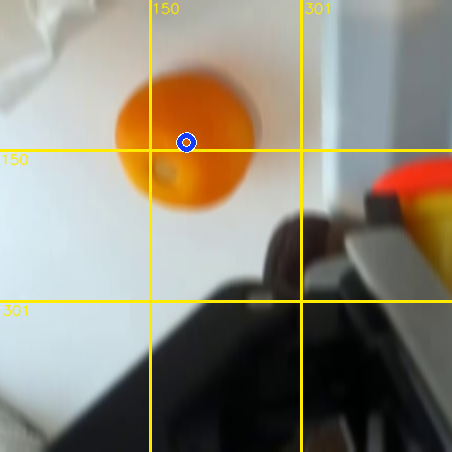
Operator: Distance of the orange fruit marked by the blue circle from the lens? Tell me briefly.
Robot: Close to 16.1 inches.
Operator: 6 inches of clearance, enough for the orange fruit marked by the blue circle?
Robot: Yep.
